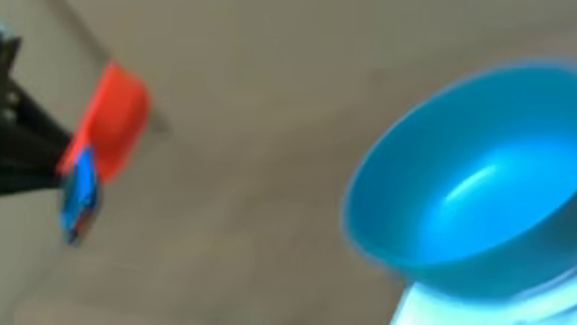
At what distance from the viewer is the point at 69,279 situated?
91.6 cm

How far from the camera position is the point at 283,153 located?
32.09 inches

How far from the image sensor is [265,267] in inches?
25.38

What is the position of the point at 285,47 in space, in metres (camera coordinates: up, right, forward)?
(0.146, -0.006, 0.835)

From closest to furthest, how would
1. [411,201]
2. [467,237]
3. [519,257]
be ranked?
1. [519,257]
2. [467,237]
3. [411,201]

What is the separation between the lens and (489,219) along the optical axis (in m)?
0.453

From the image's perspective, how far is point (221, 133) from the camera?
0.997 metres

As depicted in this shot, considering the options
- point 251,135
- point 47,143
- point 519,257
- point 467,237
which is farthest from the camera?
point 251,135

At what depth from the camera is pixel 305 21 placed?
2.587ft

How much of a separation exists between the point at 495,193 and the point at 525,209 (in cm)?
2.8

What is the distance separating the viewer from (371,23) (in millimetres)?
746

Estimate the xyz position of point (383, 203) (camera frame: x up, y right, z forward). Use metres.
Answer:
(-0.029, 0.066, 0.474)

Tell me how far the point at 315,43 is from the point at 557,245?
50.4 cm

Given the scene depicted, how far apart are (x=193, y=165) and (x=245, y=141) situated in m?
0.101

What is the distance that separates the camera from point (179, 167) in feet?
3.281

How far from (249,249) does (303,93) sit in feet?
0.897

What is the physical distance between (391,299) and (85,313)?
1.497 feet

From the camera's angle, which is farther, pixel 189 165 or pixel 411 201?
pixel 189 165

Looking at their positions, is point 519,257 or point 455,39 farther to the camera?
point 455,39

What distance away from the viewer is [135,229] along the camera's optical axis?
0.915 metres

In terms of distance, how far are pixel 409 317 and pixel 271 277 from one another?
198mm

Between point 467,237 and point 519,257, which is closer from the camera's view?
point 519,257

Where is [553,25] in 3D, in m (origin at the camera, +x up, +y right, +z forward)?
(0.129, 0.247, 0.653)
